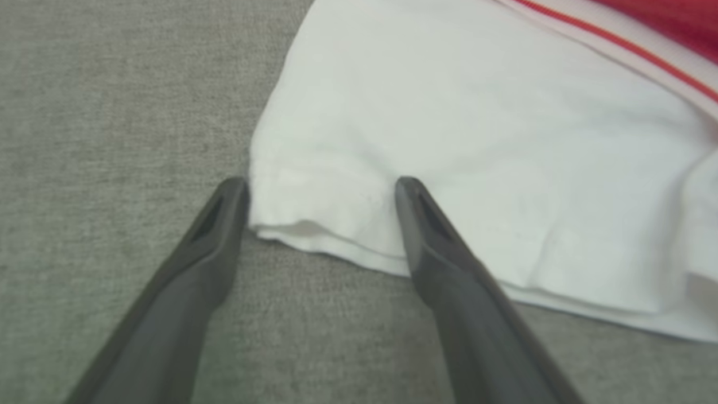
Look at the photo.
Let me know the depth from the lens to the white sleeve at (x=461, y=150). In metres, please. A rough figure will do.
0.11 m
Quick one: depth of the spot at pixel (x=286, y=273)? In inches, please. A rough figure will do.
4 in
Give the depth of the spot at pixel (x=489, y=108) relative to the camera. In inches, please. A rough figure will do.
4 in
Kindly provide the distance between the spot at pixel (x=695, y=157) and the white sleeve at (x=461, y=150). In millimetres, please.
61 mm
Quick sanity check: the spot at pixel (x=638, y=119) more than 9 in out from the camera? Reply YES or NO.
NO
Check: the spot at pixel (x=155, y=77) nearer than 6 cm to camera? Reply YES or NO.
NO
